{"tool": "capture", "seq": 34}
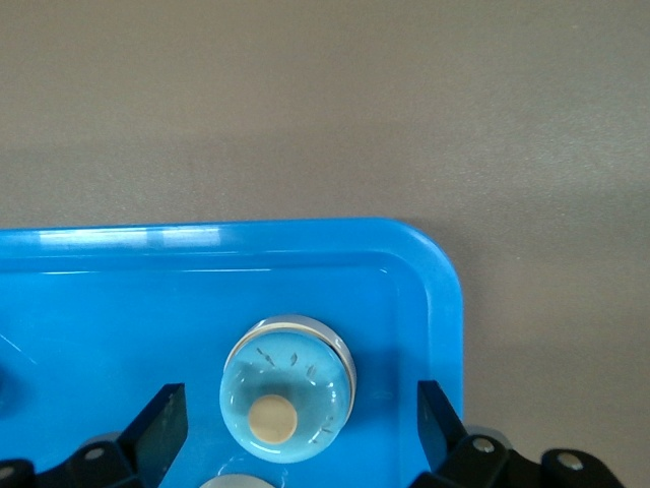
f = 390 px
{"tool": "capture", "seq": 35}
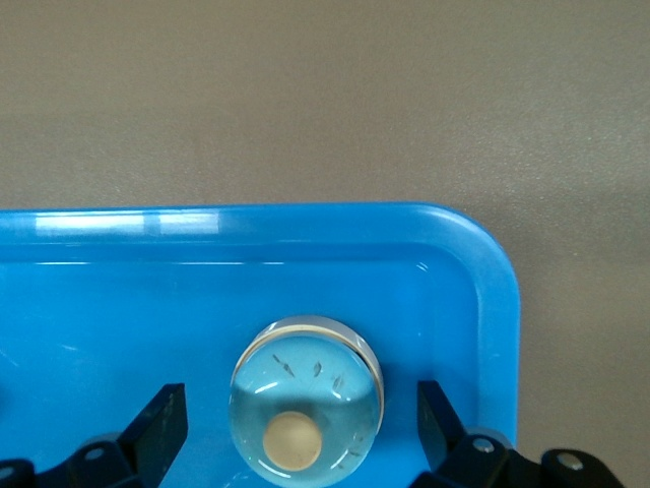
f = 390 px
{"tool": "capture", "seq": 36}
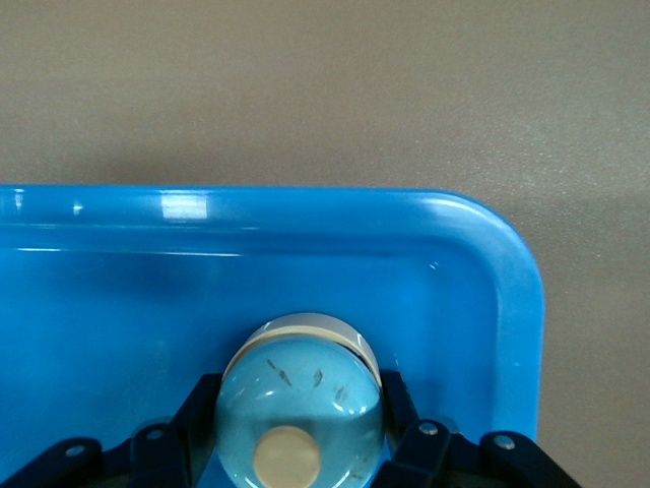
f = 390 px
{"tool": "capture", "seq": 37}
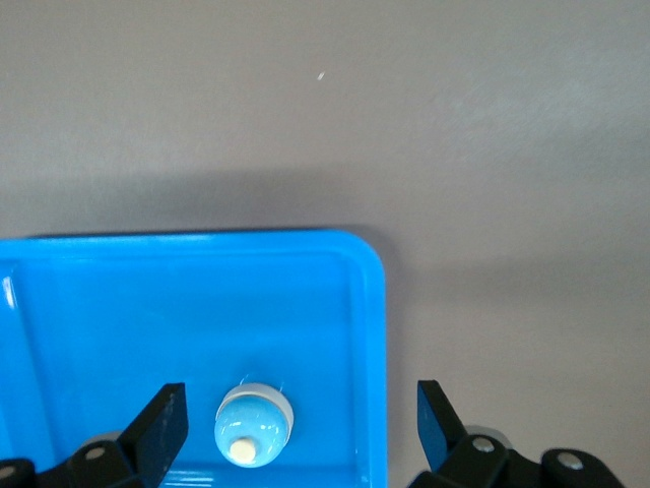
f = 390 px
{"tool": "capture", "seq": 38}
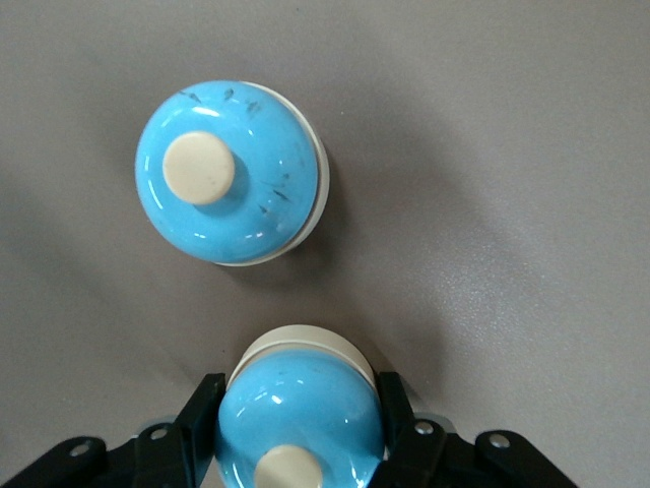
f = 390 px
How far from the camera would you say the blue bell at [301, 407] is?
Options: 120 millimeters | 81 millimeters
120 millimeters
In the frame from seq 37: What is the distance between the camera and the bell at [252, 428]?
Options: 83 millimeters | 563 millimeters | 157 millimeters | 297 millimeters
297 millimeters
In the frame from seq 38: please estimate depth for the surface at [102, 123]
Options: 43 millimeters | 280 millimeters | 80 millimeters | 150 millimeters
150 millimeters
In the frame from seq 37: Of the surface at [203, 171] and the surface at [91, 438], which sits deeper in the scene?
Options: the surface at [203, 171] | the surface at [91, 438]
the surface at [91, 438]
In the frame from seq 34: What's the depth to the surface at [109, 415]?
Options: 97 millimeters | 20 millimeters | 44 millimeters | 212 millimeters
212 millimeters
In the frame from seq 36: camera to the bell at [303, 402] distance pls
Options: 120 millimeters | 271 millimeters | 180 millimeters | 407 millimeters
120 millimeters
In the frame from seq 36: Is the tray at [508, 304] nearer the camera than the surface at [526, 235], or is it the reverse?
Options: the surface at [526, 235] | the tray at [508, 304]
the tray at [508, 304]
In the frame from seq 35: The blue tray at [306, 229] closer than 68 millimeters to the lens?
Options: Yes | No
No
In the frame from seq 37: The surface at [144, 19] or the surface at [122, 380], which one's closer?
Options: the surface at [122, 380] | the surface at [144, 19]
the surface at [144, 19]
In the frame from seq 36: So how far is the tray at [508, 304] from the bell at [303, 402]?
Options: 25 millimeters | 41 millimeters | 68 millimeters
68 millimeters
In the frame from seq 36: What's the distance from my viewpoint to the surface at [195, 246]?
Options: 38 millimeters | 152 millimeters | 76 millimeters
152 millimeters
